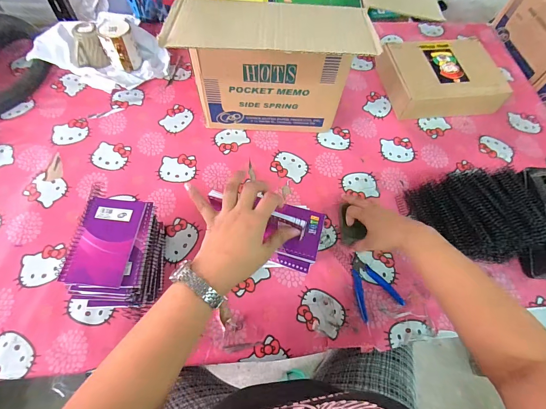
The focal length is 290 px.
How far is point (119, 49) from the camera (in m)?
0.704
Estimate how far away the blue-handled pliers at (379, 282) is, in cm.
54.8
